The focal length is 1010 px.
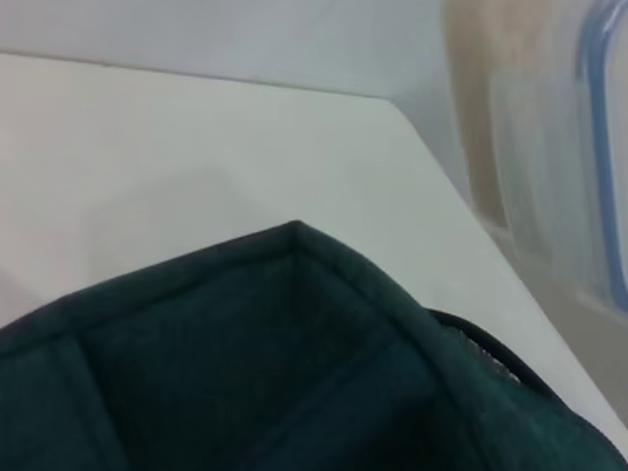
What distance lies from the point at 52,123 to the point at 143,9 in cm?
8.4

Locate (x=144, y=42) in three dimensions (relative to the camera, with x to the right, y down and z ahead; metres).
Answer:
(-0.097, -0.111, 0.587)

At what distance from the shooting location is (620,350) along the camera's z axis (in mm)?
1519

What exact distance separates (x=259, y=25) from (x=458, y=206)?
11.57 inches

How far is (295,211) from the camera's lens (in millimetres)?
653

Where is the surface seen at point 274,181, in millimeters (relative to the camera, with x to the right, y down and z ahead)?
(-26, -35, 654)

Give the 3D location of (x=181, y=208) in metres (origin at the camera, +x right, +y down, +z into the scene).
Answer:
(-0.073, -0.015, 0.562)

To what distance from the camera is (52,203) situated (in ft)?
1.598

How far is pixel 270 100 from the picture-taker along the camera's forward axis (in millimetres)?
717

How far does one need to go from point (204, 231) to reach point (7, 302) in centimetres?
15.4

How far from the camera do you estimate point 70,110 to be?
540 millimetres

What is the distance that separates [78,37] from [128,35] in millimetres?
33

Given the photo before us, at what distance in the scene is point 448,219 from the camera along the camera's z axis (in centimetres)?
83.3

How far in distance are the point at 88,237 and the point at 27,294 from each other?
0.058 metres

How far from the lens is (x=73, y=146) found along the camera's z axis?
524 millimetres

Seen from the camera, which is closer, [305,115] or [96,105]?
[96,105]

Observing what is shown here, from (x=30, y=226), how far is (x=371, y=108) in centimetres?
43.2

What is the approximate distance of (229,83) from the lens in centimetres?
68.5

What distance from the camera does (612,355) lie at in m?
1.526
